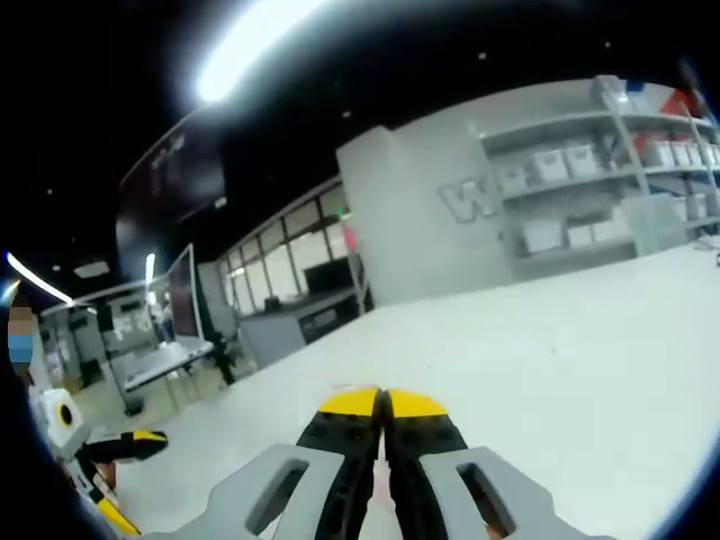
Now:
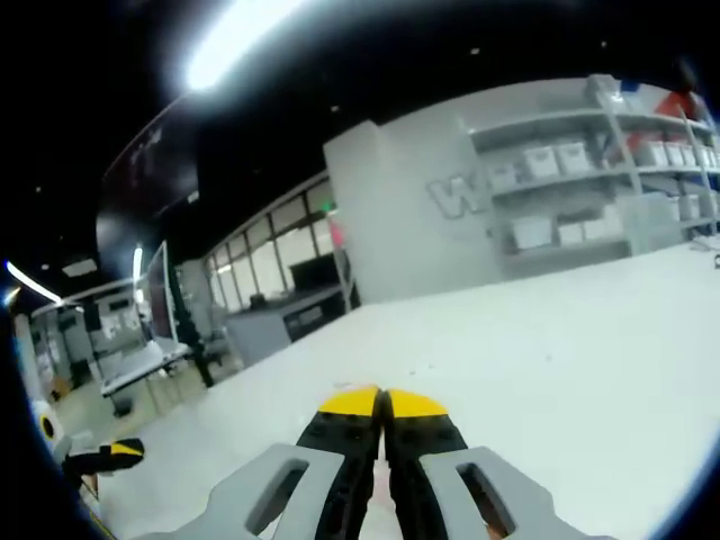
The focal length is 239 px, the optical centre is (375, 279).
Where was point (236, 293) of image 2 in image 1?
[249, 296]
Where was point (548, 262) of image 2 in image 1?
[558, 265]
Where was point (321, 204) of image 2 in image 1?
[334, 208]
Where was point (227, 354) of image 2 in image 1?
[241, 356]
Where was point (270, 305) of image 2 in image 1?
[285, 308]
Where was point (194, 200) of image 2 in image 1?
[221, 206]
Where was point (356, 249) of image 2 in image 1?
[369, 252]
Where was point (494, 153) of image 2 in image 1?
[504, 157]
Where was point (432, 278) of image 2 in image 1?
[445, 281]
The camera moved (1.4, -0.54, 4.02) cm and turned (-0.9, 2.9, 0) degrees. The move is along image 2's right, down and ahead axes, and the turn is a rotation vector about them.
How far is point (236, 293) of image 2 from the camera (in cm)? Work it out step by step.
Match in image 1: (249, 296)
Lens distortion: too large to triangulate
Depth: about 500.8 cm
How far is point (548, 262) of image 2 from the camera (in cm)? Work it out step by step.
Match in image 1: (558, 265)
Lens distortion: too large to triangulate
Depth: about 194.3 cm
